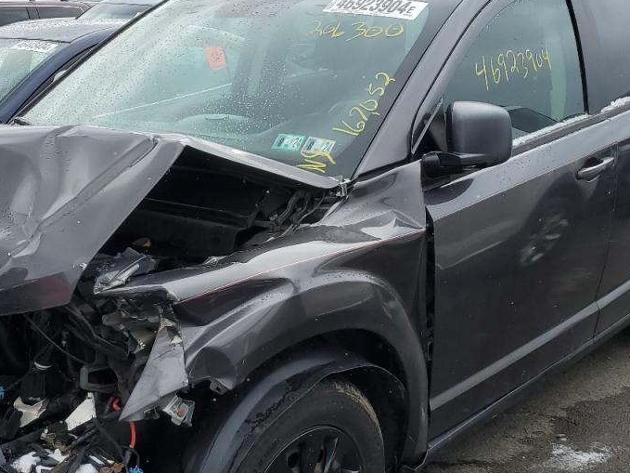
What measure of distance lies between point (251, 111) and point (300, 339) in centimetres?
98

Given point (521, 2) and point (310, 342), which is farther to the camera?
point (521, 2)

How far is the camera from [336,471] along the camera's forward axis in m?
2.54

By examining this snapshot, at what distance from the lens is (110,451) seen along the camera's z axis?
2.07m

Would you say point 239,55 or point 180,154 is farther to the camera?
point 239,55

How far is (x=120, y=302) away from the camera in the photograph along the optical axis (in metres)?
2.07

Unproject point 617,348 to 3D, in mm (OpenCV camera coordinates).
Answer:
(1668, 629, 5044)

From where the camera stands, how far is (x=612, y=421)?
4.16 m

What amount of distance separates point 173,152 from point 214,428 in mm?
707

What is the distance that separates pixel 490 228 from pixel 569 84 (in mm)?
899

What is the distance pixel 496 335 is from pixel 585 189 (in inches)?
27.6

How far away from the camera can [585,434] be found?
4.02 m

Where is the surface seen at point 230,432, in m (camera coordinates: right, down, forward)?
(-0.21, 0.49, 2.17)

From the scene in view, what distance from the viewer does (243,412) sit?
2.20m

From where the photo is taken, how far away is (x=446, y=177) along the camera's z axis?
110 inches

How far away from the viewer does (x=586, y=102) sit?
11.8 feet

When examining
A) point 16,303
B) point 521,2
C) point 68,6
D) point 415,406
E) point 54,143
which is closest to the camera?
point 16,303

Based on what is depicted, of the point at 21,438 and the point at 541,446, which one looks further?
the point at 541,446

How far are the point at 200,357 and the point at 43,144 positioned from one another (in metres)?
0.76

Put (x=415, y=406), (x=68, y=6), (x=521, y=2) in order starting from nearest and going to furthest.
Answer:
(x=415, y=406), (x=521, y=2), (x=68, y=6)

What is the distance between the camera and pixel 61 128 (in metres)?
2.43

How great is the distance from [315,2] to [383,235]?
1.14 metres

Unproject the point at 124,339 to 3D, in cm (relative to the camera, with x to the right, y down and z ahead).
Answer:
(-47, 25, 212)
